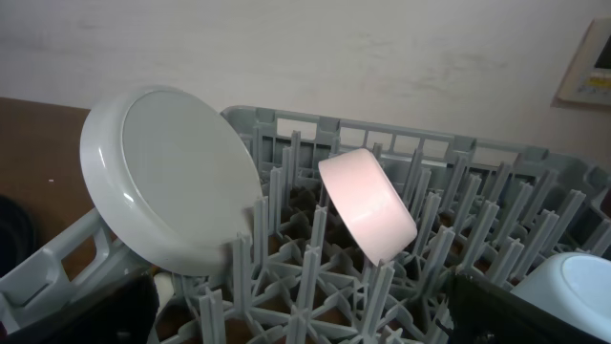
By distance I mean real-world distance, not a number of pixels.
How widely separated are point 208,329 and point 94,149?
13.9cm

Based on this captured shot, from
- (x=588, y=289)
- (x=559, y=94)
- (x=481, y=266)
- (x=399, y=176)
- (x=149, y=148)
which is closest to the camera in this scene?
(x=588, y=289)

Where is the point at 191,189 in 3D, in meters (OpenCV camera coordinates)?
(-0.091, 0.015, 0.252)

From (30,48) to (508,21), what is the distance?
903mm

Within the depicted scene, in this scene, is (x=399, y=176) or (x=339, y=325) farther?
(x=399, y=176)

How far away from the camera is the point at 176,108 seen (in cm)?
27.6

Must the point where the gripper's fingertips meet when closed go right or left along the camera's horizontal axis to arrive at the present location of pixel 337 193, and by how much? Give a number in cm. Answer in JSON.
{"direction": "right", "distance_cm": 3.0}

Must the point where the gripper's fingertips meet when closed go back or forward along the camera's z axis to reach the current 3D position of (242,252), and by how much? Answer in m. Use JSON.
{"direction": "forward", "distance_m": 0.133}

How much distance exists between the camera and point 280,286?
277mm

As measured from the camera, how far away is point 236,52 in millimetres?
574

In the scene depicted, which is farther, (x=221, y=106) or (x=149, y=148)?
(x=221, y=106)

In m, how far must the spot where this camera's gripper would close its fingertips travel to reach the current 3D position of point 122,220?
0.158

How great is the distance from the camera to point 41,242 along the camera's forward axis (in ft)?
1.072

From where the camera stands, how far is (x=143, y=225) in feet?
0.673

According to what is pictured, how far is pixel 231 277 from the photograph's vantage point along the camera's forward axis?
280 millimetres

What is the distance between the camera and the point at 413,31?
513 mm

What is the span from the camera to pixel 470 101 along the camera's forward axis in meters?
0.547

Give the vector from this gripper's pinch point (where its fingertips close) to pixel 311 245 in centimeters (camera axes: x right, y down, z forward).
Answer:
(0.8, 3.1, 18.3)

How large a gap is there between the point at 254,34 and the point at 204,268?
1.477 ft

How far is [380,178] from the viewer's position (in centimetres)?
27.0

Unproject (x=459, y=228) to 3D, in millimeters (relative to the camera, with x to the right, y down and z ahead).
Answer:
(195, 72, 383)

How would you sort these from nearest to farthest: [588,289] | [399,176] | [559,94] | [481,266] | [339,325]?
[588,289], [339,325], [481,266], [399,176], [559,94]

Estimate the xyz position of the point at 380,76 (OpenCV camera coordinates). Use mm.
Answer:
(139, -169, 553)

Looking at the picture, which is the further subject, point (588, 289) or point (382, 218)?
point (382, 218)

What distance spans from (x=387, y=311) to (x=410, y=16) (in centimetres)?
45.3

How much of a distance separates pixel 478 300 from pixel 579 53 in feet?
1.976

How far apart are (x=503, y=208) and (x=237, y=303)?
0.380 meters
